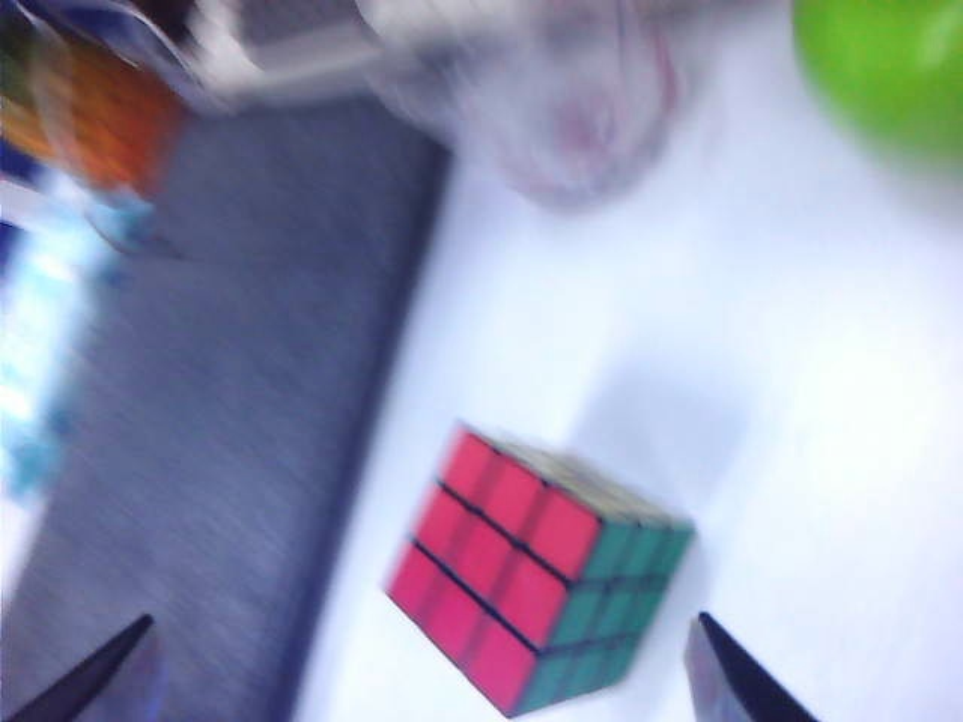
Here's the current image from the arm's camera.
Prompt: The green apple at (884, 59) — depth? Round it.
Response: Close to 16 cm.

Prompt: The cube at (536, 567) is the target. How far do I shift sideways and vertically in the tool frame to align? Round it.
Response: It's 2 cm right and 6 cm down in the gripper's frame.

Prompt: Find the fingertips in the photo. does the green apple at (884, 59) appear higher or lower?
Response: The green apple at (884, 59) is higher in the photo.

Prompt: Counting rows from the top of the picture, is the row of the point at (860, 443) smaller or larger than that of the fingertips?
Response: The row number is smaller for the point at (860, 443).

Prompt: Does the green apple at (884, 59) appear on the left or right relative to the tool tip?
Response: The answer is right.

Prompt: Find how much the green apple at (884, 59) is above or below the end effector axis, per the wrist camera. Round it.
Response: Offset is 6 cm up.

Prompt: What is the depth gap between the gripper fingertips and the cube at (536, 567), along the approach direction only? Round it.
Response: The cube at (536, 567) is 7 cm ahead.

